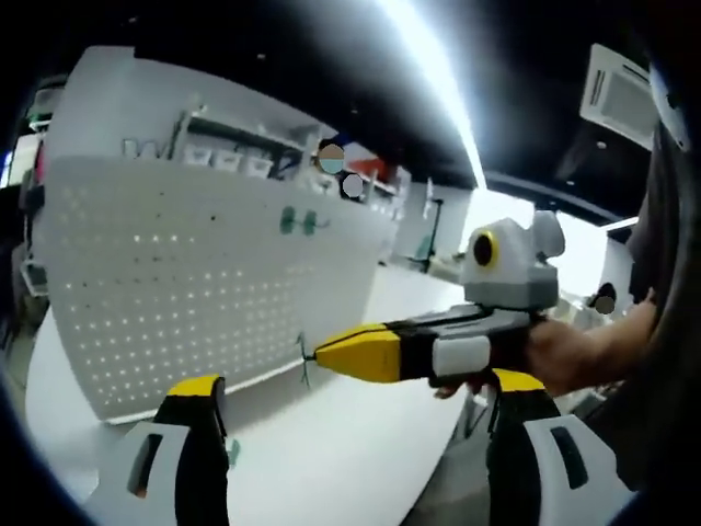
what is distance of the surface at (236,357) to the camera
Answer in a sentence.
From where the picture was taken, the surface at (236,357) is about 34.5 cm away.

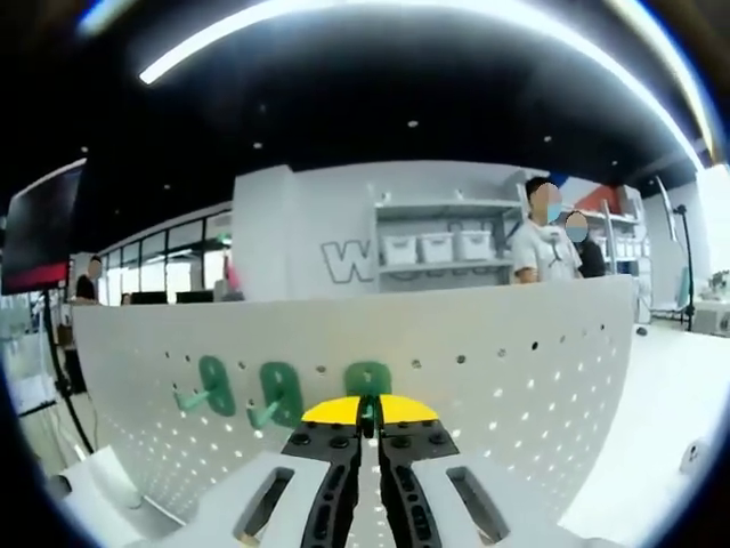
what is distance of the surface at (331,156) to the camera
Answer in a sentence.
From where the picture was taken, the surface at (331,156) is about 258.1 cm away.

